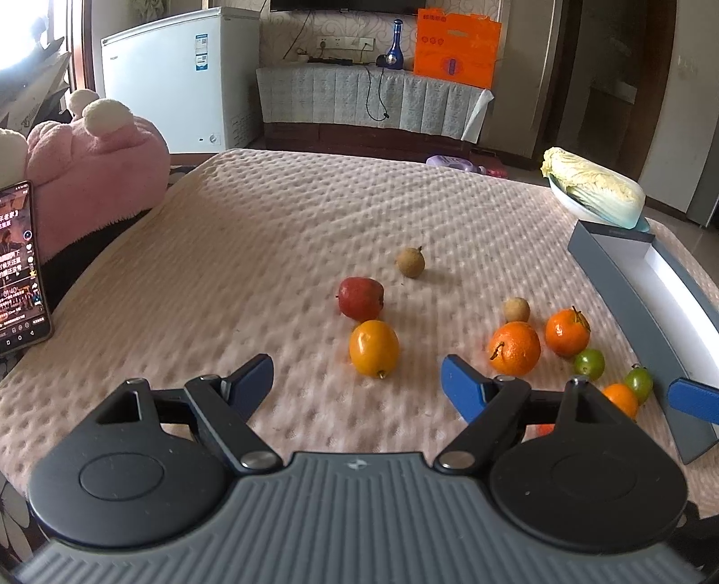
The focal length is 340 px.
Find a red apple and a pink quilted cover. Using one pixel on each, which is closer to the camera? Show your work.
Red apple: pixel (361, 298), depth: about 24.1 cm
Pink quilted cover: pixel (270, 252), depth: about 31.3 cm
Depths: 24.1 < 31.3
Closer to the camera: red apple
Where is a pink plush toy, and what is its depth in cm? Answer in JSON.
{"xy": [89, 180], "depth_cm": 25.1}
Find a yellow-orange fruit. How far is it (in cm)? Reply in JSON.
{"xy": [373, 348], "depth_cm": 20.6}
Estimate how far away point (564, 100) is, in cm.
255.7
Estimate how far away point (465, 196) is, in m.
0.44
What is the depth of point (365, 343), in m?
0.21
